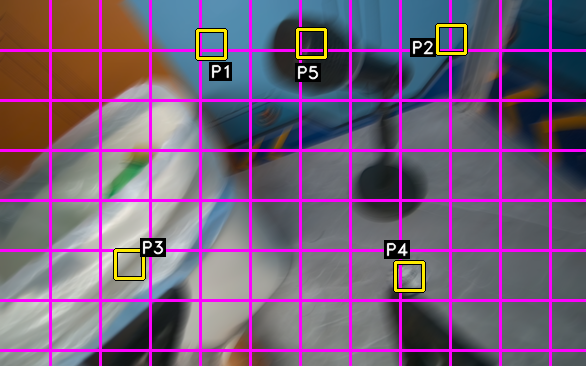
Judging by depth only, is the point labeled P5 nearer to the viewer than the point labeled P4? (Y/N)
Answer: Y
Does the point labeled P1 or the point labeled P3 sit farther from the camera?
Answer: The point labeled P1
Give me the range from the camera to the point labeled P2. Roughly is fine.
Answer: About 41 cm
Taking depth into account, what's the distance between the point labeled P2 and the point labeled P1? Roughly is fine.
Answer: About 48 cm
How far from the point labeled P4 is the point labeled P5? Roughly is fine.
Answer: About 32 cm
